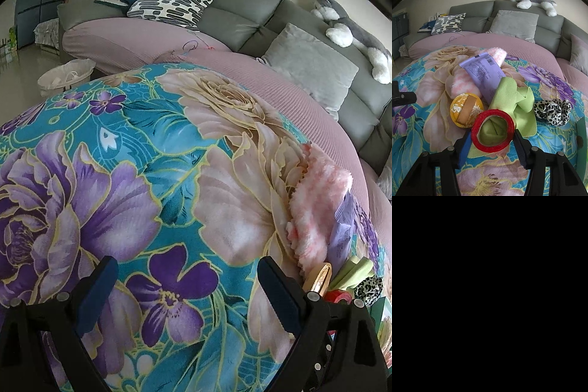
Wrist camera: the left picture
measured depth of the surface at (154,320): 10.0 cm.
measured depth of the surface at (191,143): 17.9 cm.
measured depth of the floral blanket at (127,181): 14.4 cm.
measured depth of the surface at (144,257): 12.0 cm.
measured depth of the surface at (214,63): 39.5 cm.
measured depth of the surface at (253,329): 11.9 cm.
